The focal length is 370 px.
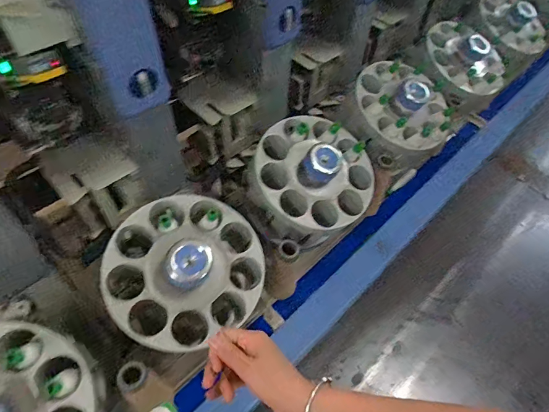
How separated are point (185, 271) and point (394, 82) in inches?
23.39

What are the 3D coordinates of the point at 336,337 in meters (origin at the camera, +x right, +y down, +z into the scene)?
(0.210, 0.444, 1.251)

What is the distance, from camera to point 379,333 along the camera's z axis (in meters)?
1.28

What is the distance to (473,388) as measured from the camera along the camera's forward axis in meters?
1.17

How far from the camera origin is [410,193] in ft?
4.88

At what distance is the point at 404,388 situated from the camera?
1174mm

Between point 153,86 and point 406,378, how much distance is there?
114.5 centimetres

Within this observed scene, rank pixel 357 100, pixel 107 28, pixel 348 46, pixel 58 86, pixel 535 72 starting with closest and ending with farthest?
pixel 107 28
pixel 58 86
pixel 357 100
pixel 348 46
pixel 535 72

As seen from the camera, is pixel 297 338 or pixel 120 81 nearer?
pixel 120 81

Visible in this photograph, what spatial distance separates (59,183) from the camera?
69.8cm

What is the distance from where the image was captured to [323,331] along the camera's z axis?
125.5 cm

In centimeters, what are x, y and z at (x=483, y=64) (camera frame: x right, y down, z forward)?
(53.3, -36.1, 92.3)

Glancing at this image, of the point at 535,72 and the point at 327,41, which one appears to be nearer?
the point at 327,41

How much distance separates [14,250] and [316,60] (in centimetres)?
78.3

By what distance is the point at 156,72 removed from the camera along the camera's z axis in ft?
1.83

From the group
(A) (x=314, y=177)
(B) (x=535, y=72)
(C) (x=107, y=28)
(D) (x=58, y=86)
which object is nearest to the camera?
(C) (x=107, y=28)

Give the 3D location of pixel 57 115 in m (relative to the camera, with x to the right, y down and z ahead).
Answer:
(-0.340, -0.142, 0.603)

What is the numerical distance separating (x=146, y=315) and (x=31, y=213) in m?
0.34

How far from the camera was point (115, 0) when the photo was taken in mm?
493

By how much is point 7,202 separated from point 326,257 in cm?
84.4

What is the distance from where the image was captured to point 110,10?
500 millimetres

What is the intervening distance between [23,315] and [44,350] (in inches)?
9.47

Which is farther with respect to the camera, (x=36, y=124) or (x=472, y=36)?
(x=472, y=36)
